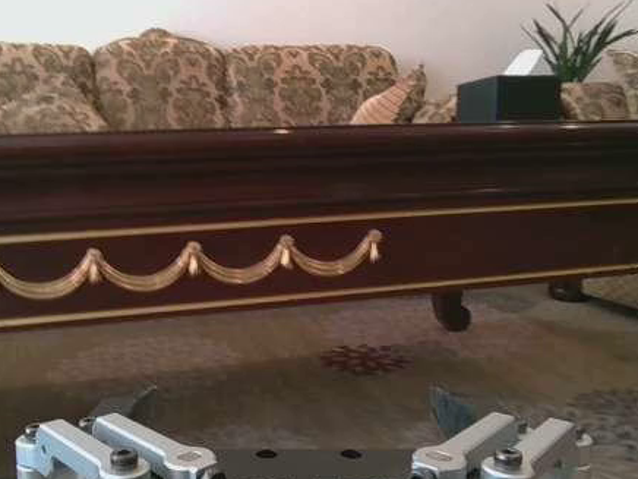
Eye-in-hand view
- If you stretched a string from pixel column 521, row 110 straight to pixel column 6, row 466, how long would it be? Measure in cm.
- 99.9 centimetres
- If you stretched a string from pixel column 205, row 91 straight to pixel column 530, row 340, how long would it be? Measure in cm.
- 155.9 centimetres
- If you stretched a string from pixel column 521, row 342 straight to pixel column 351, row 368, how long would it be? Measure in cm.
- 46.2 centimetres
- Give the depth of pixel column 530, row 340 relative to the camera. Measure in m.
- 1.476 metres
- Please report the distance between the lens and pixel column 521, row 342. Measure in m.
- 1.463 metres
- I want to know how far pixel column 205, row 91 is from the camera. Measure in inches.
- 91.5 inches
